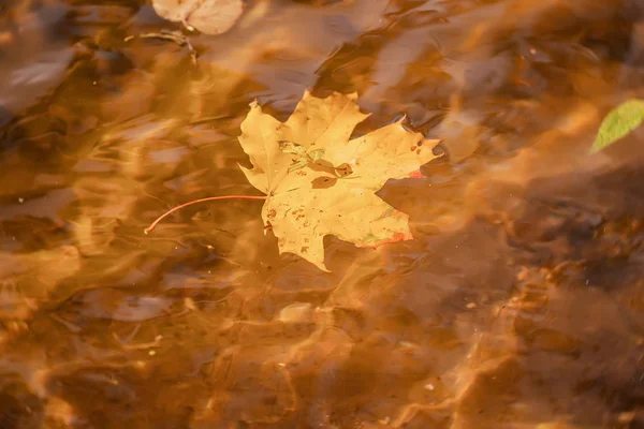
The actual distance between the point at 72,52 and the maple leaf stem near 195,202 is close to 11.4 cm.
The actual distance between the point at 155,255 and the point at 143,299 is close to 2.8 cm.
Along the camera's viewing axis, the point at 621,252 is 47.2 cm out.
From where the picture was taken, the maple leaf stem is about 46.9 cm away.
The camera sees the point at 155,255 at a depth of 47.1 cm.
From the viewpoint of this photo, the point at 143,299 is 47.4 cm away.
